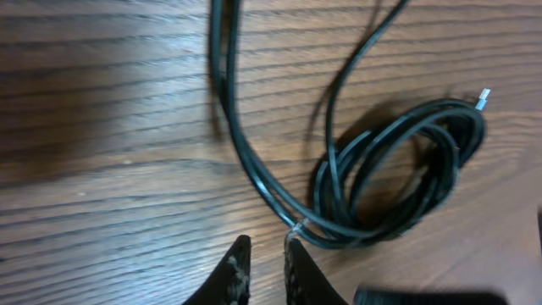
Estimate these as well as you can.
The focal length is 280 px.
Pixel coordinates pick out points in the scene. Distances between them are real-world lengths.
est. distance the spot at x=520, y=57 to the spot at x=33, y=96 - 34.8 centimeters
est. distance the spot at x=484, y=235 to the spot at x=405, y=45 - 28.0 centimeters
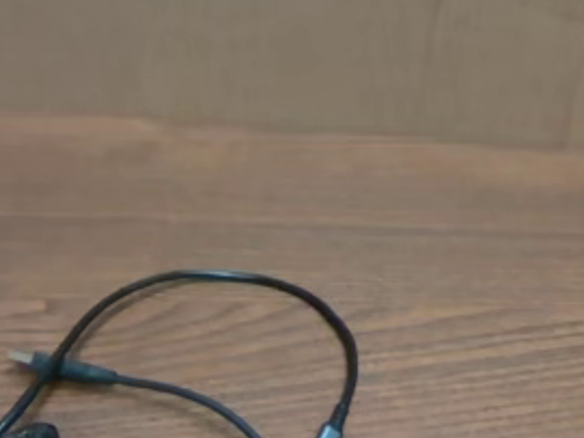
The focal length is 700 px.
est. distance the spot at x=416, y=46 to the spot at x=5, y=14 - 32.0 centimeters
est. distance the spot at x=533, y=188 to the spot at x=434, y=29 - 15.9 centimeters
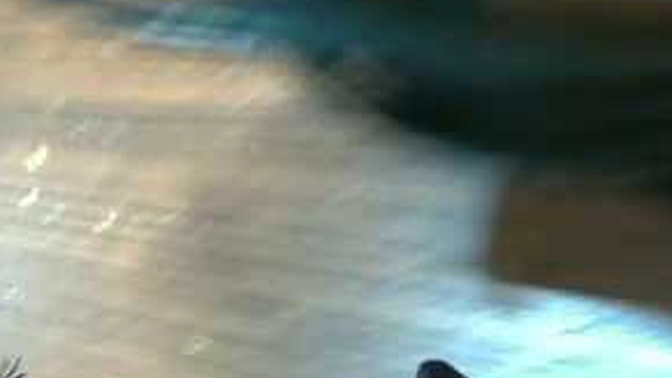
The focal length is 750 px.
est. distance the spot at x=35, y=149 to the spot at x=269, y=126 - 5.4 centimeters
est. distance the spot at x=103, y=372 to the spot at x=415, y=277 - 7.8 centimeters
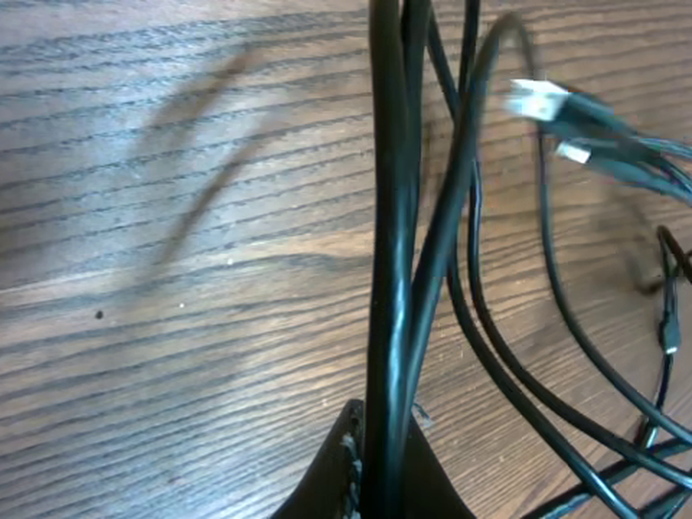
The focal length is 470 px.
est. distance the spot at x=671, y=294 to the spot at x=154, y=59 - 34.1 centimeters
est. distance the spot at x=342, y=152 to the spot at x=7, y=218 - 10.0 centimeters
